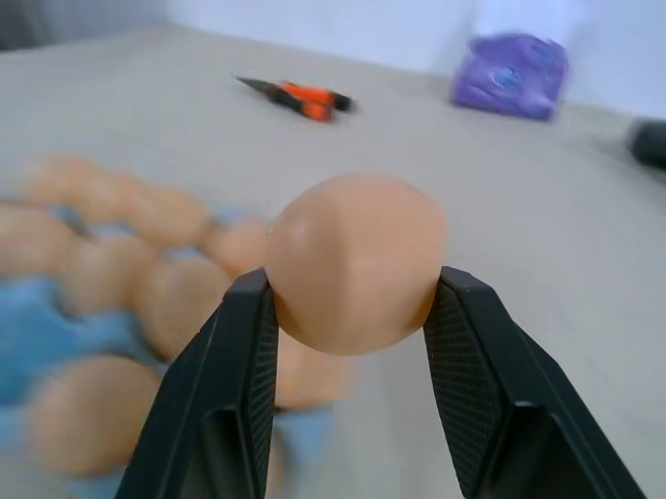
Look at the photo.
What is the depth value of the surface at [391, 190]?
8.8 centimeters
What's the distance from my viewpoint to the surface at [69, 436]?
12.9 centimeters
How far do you reckon the surface at [270, 107] is from the surface at [69, 436]?
41.9 centimeters
